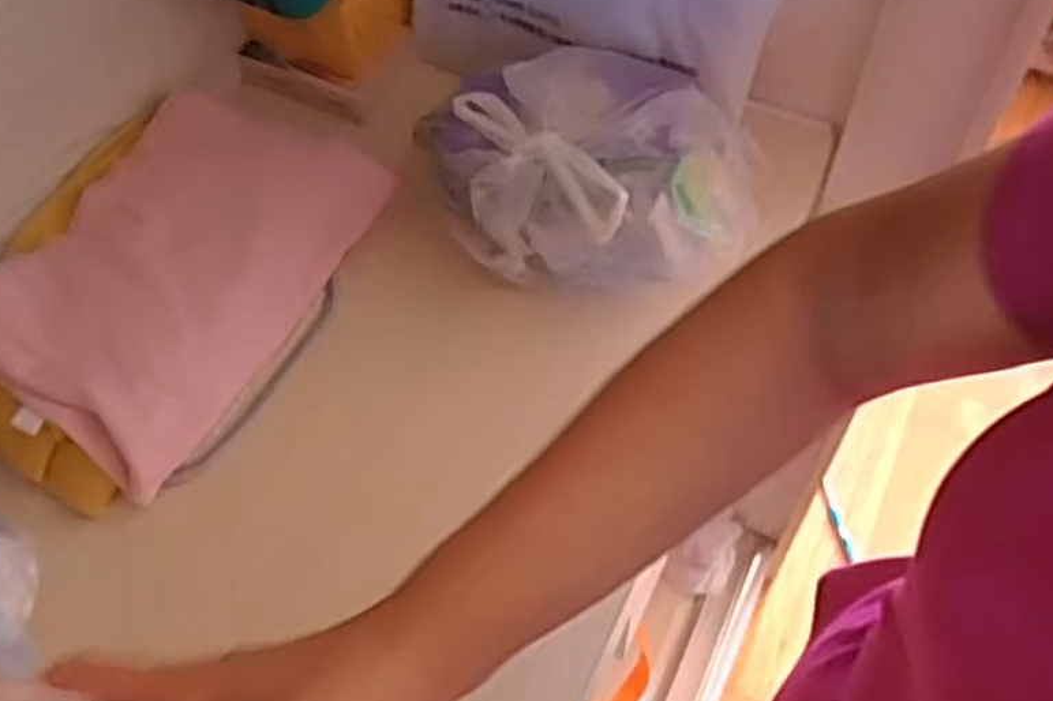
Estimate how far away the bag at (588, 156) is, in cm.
70.3
